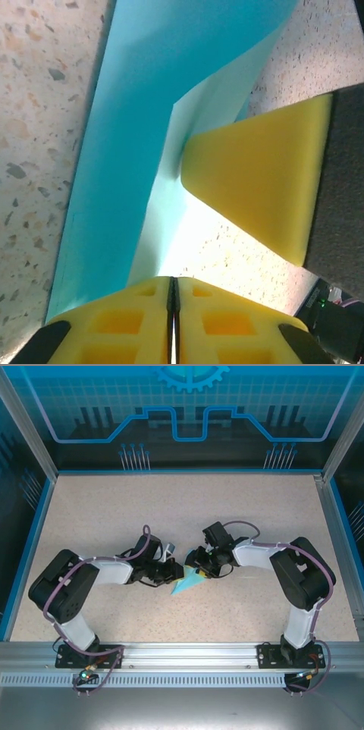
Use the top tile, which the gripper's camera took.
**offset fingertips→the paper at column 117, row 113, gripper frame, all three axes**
You'd move 0.7 inches left, 2.0 inches up and 0.9 inches forward.

